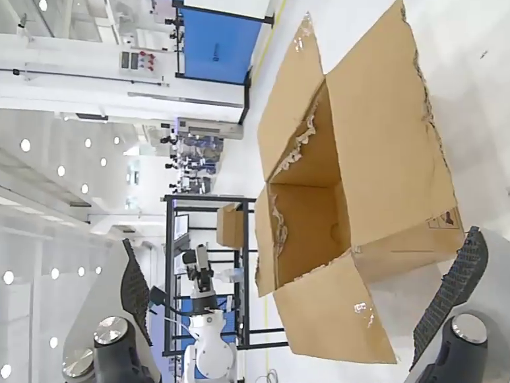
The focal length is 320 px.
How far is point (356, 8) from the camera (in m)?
1.932
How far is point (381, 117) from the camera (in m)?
0.313
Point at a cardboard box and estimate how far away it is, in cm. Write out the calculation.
Position in the image: (231, 218)
Edges: (229, 247), (231, 203)
Span in pixels = sqrt((231 - 229)**2 + (247 - 203)**2) = 44 px
Actual span ~ 22.5 cm
Distance from the camera = focal length * actual span / span in pixels = 320 * 22.5 / 44 = 163.6 cm
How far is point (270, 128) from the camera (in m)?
0.612
